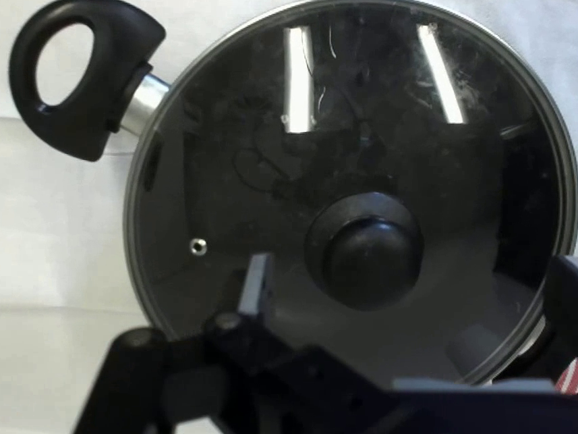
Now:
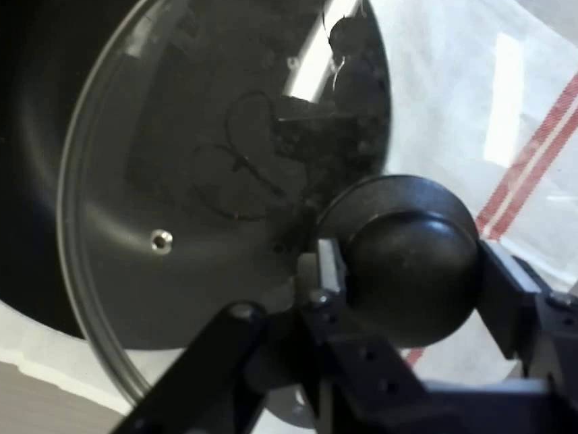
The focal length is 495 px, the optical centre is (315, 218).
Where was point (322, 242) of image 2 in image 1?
moved
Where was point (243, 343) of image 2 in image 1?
on the gripper
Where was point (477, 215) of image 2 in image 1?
out of view
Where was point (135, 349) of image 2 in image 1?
hidden
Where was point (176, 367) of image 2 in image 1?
on the gripper
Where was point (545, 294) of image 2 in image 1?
on the gripper
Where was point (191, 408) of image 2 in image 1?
on the gripper
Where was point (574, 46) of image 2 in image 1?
out of view
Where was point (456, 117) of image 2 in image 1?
[562, 99]
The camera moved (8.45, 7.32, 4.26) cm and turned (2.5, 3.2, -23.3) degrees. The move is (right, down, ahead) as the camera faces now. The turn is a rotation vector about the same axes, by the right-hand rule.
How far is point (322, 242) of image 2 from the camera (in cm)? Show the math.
In image 1: it moved, so can't triangulate
Estimated depth ~ 16.1 cm
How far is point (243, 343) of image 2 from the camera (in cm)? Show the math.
In image 1: it moves with the camera, so can't triangulate
Estimated depth ~ 10.6 cm
